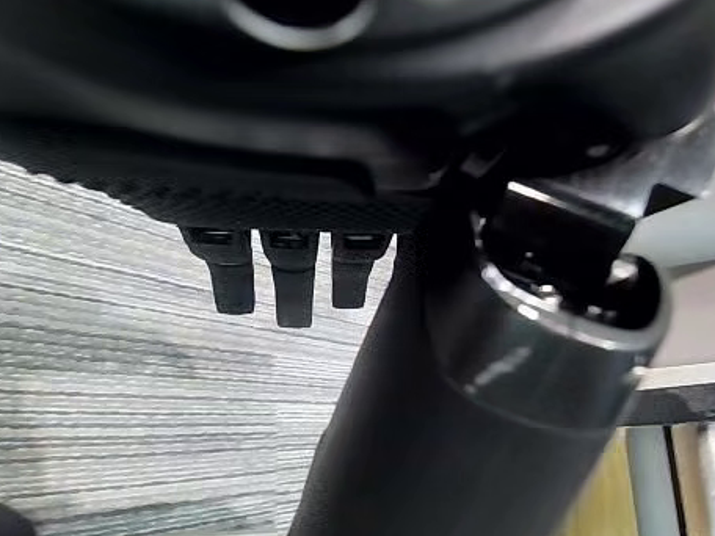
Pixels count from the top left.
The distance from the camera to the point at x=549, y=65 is 0.050 m.
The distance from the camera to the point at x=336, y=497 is 0.061 m.
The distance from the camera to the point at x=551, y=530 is 0.057 m.
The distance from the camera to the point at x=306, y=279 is 0.169 m.
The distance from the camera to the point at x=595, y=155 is 0.063 m.
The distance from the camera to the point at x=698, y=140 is 0.065 m.
